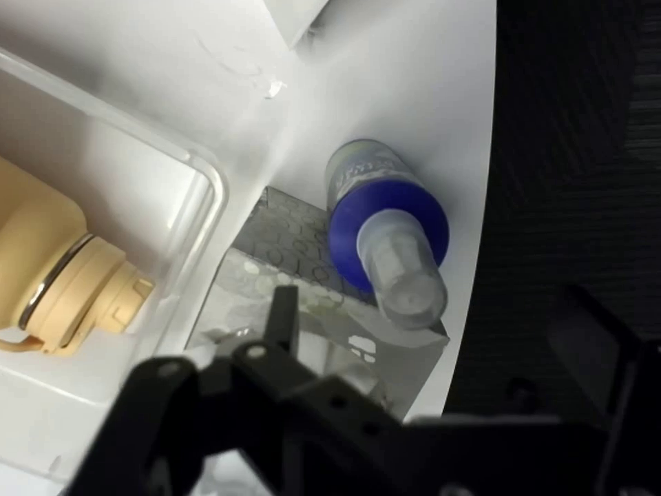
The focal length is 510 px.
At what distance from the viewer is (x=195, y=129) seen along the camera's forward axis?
0.33 meters

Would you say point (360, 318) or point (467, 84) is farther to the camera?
point (467, 84)

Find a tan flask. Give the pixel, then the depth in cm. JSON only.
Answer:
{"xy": [34, 255], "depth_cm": 26.5}

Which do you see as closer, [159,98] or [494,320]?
[159,98]

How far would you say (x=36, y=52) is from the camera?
0.31 metres

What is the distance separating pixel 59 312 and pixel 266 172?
0.15 m

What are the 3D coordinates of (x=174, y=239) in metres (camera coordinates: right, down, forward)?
(-0.109, -0.006, 0.353)

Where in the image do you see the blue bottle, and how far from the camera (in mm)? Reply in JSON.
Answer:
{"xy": [381, 195], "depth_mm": 228}

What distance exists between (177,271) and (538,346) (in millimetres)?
1073

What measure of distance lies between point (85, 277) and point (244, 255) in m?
0.12

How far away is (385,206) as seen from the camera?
227 mm

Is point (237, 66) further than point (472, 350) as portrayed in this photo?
No

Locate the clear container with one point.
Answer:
(217, 195)

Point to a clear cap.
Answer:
(404, 276)

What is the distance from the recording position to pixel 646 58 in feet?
3.33

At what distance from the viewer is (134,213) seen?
0.35 metres

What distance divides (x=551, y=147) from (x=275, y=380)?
110.1 centimetres

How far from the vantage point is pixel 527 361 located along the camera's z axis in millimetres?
1226

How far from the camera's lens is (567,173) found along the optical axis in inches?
42.74

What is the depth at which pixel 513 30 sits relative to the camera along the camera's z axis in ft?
3.27

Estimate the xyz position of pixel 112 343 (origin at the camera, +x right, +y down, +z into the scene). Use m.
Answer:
(-0.163, 0.071, 0.377)
